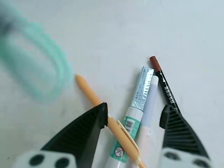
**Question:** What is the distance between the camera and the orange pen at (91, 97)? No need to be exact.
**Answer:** Somewhere near 0.20 metres.

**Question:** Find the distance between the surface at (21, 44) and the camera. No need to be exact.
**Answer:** Roughly 0.22 metres from the viewpoint.

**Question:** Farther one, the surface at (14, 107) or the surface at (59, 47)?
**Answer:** I think the surface at (59, 47).

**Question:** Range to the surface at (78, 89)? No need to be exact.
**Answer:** Its depth is about 0.21 metres.

